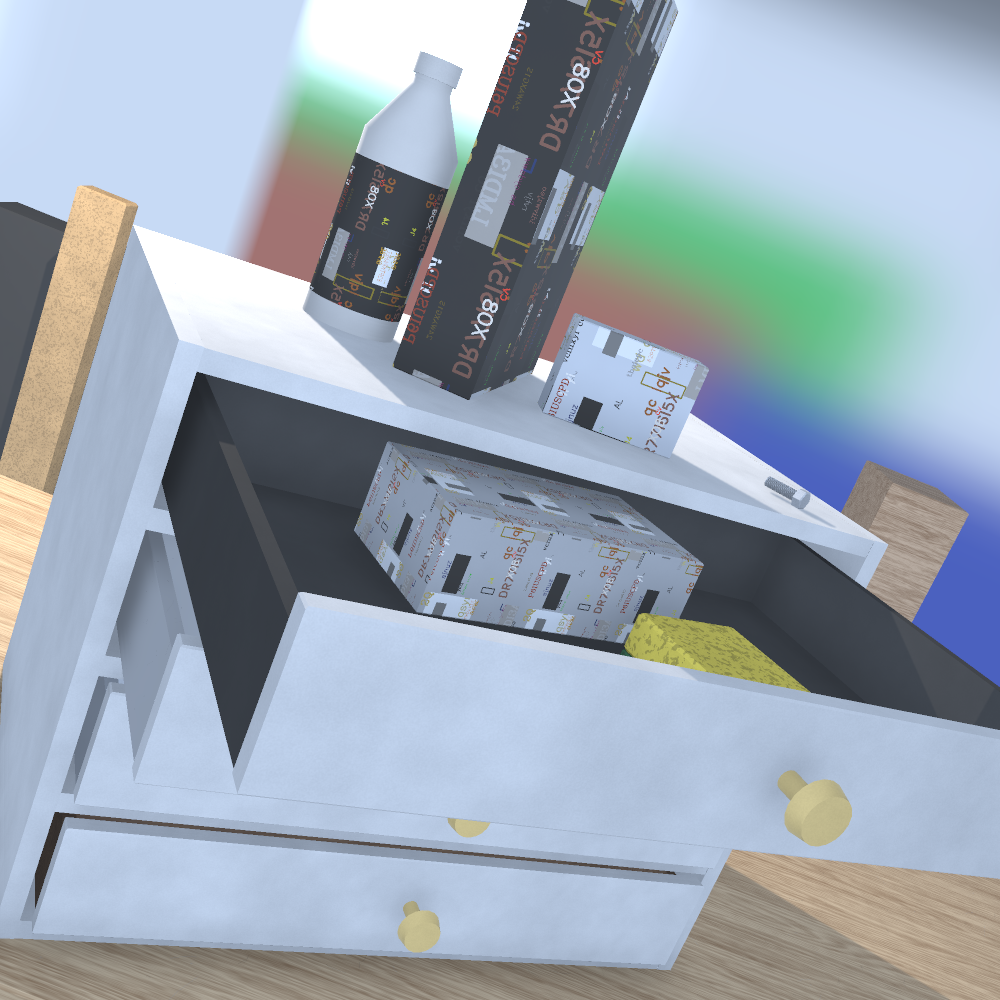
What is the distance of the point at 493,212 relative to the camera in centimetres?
67.9

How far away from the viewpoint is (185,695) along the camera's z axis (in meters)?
0.515

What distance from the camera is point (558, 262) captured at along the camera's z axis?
2.602 feet

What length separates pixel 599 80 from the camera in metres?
0.665

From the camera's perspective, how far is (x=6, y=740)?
0.801m

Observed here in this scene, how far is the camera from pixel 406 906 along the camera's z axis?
29.45 inches

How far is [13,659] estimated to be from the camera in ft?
2.866

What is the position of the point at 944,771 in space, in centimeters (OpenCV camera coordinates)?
(20.0, 12.2, 51.6)

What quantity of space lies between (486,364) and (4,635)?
0.526 metres

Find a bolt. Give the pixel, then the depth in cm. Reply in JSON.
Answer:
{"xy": [793, 495], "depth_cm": 78.8}

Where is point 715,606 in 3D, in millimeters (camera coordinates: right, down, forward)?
(152, 75, 811)

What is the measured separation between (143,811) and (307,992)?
168mm

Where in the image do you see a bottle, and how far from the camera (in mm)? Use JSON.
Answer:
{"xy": [388, 207], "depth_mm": 738}

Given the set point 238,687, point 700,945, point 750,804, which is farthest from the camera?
point 700,945

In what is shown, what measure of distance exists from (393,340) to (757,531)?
0.968 feet

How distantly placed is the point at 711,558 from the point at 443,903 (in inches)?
11.89

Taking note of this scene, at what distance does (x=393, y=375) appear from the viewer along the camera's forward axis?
2.258ft

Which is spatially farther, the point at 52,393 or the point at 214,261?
the point at 52,393

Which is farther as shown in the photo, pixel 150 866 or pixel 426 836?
pixel 426 836
